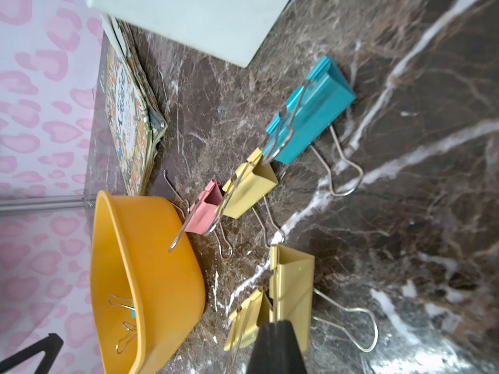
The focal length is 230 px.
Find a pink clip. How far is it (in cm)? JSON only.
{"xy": [201, 218], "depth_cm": 19.9}
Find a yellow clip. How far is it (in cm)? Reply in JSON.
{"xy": [291, 263], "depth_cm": 11.7}
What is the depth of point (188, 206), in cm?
24.6
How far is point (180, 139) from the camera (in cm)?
24.6
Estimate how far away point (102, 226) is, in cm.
27.6
